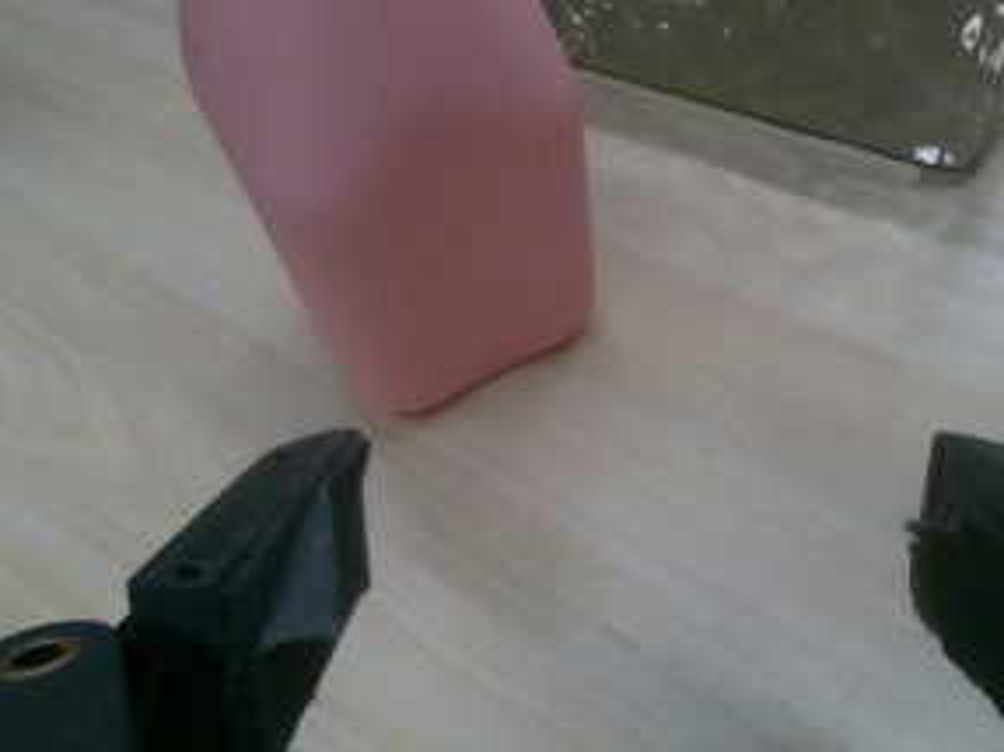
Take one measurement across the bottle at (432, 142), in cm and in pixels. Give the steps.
Physical size: about 6.5 cm
Endpoints: (266, 225), (573, 72)
Size in the image = sqrt((573 - 266)^2 + (225 - 72)^2) = 343 px
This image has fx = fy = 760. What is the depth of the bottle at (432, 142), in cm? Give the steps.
Depth = focal length * physical size / size in the image = 760 * 6.5 / 343 = 14.4 cm
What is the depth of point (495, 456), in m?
0.178
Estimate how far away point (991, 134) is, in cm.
21.1
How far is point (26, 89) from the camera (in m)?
0.313
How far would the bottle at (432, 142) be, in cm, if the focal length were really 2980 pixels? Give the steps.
Depth = focal length * physical size / size in the image = 2980 * 6.5 / 343 = 56.5 cm
